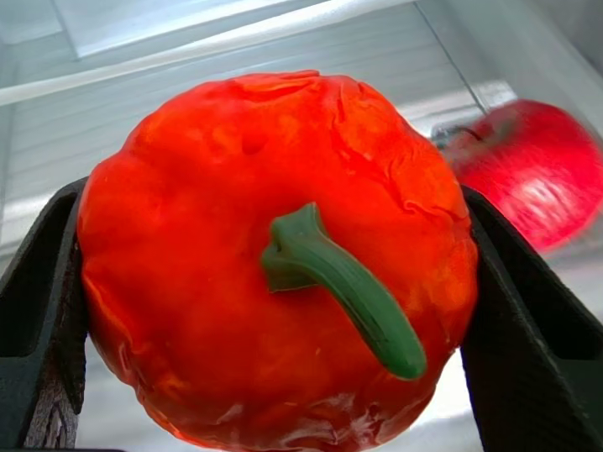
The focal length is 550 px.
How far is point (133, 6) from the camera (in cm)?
50.4
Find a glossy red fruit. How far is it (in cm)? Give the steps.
Location: (532, 168)
Opposite edges: (480, 116), (594, 218)
Apparent span = √((594 − 480)² + (218 − 116)²) = 153 px
True span ≈ 8.0 cm
Distance from the camera = focal length × true span ÷ apparent span = 550 × 8.0 ÷ 153 = 28.8 cm
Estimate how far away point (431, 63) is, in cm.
43.6
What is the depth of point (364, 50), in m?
0.453
